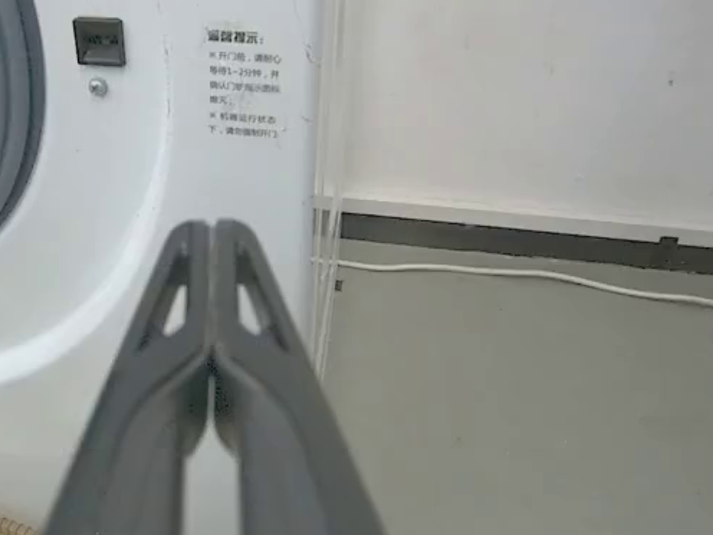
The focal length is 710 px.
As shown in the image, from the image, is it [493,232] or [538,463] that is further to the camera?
[493,232]

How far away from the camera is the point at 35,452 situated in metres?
0.441

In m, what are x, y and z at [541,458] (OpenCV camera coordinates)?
(0.168, 0.178, 0.740)

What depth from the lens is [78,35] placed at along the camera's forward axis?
0.283m

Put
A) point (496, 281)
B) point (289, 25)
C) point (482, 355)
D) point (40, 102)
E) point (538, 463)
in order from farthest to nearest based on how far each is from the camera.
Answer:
point (496, 281) > point (482, 355) > point (538, 463) > point (40, 102) > point (289, 25)

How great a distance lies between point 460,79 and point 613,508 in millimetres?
454

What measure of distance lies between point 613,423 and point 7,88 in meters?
0.669

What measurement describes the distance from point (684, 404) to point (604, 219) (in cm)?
22.9

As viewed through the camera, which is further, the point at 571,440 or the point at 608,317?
the point at 608,317

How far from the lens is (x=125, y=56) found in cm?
28.9

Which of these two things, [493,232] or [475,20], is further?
[493,232]

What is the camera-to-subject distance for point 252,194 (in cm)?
30.6

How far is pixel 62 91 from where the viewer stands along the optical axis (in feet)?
0.994

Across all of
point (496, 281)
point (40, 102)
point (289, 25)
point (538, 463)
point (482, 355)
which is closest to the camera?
point (289, 25)

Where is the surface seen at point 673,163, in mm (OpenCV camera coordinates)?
(347, -120, 875)

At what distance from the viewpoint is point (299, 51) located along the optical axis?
0.874 ft

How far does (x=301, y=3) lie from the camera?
0.838 feet

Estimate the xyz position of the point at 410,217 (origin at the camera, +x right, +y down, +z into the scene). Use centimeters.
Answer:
(6.4, -6.5, 93.6)

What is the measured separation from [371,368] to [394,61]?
0.347 m

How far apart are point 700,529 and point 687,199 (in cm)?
37.5

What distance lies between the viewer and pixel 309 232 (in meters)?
0.322

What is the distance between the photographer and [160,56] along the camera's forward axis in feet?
0.938

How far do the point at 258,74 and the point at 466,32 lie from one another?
0.574 m
